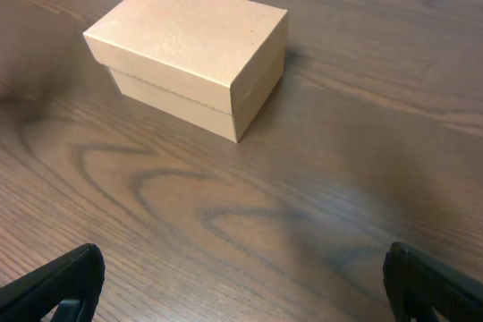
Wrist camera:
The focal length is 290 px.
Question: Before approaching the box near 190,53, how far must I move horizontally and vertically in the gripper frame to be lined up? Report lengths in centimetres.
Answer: Left by 5.2 cm; up by 4.7 cm

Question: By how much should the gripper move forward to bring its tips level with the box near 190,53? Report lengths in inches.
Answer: 9.5 in

